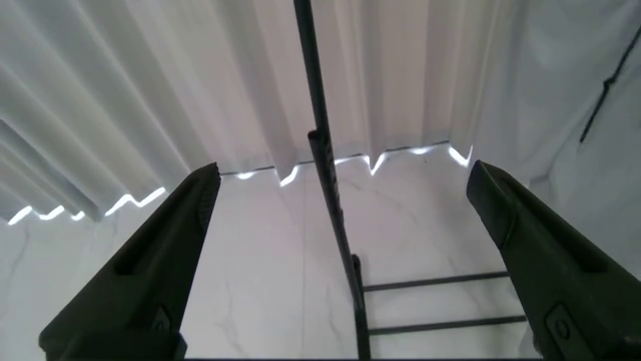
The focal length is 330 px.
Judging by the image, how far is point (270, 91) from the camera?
1283mm

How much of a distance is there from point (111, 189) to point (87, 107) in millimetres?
459

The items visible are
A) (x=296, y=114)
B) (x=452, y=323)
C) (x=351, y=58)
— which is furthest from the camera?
(x=296, y=114)

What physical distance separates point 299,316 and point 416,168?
0.80 meters

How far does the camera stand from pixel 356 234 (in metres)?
1.28

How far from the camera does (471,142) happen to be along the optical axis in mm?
1401

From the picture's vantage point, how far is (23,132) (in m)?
1.28

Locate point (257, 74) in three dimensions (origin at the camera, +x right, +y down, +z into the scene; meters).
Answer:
(-0.220, -0.406, 1.214)

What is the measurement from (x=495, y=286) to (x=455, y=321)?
0.18m

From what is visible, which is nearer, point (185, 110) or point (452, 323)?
point (452, 323)

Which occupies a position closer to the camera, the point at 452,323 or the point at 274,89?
the point at 452,323

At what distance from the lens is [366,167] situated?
150.3 cm

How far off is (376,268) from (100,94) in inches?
46.99

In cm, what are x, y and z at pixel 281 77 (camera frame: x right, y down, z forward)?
(-13.4, -40.5, 124.7)

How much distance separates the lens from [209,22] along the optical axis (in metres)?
1.04

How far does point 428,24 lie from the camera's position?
1087mm

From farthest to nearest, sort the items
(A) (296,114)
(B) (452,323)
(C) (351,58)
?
(A) (296,114) → (C) (351,58) → (B) (452,323)

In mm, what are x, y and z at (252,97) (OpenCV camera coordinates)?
(-244, -327, 1241)

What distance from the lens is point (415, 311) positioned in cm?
104.6

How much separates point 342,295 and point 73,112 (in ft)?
4.06

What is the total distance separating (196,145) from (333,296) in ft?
2.88

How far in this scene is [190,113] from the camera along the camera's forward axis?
134.6 cm
